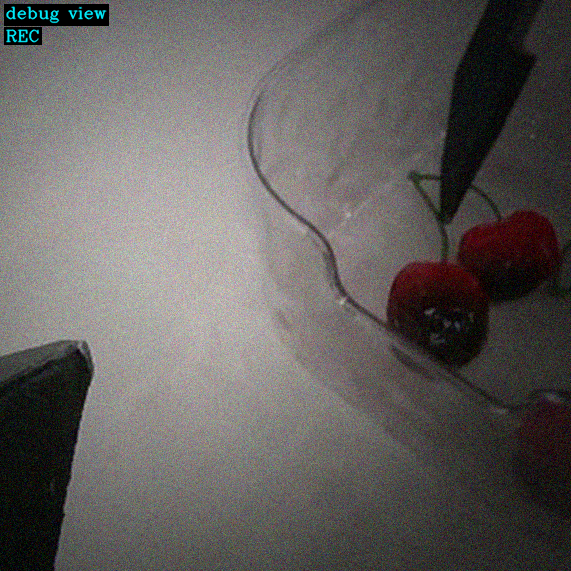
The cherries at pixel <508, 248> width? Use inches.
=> 1.1
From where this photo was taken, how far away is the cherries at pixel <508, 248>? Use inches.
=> 9.8
